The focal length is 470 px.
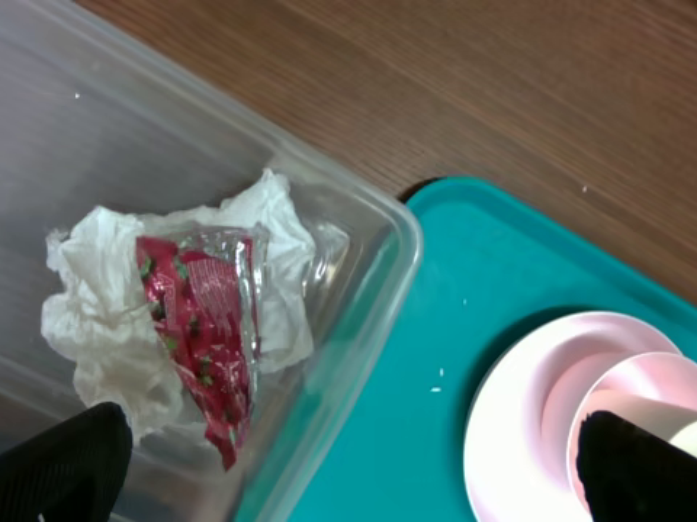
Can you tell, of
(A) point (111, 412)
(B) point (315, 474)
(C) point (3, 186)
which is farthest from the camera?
(B) point (315, 474)

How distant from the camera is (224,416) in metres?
0.254

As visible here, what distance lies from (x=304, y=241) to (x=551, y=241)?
17.4 centimetres

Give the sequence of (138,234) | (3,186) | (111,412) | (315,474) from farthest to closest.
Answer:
(315,474) > (3,186) > (138,234) > (111,412)

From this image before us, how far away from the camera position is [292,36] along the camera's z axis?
299mm

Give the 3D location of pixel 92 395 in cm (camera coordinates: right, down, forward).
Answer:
(-13.8, 7.2, 25.5)

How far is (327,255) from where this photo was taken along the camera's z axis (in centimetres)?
29.9

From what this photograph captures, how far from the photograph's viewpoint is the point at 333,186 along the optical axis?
302 mm

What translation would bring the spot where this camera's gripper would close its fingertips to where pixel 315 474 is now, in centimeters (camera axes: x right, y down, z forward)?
(-2.2, 10.7, 21.3)

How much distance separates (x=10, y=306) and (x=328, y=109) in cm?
22.4

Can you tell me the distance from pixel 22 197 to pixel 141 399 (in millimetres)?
136

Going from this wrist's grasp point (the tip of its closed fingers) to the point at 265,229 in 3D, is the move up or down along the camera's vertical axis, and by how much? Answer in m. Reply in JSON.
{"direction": "up", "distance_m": 0.051}

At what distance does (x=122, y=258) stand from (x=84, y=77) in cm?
11.5

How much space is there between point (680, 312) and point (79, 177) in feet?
1.365

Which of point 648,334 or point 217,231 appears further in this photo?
point 648,334

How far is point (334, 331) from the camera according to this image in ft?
0.973

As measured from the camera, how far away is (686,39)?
34.4 centimetres

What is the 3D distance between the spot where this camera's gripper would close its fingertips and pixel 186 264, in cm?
16.7

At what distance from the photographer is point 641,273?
1.134 feet

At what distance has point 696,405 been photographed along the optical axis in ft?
1.000

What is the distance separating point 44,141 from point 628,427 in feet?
1.026

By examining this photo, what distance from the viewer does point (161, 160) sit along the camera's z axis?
285mm

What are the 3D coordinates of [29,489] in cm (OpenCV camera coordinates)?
(-4.6, 3.3, 6.8)

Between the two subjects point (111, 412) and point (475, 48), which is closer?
point (111, 412)

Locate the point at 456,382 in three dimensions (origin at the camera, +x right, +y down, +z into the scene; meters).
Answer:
(0.074, 0.083, 0.322)

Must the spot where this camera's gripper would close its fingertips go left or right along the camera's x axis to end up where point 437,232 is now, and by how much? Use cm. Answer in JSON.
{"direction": "right", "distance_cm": 5.9}

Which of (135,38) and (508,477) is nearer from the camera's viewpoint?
(135,38)
